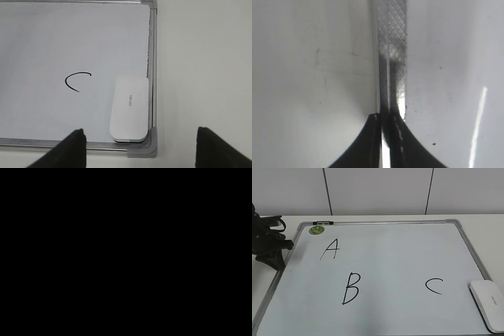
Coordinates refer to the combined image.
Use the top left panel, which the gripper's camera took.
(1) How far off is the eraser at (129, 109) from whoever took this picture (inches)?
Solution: 15.1 inches
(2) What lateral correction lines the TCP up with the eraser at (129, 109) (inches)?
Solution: left by 0.6 inches
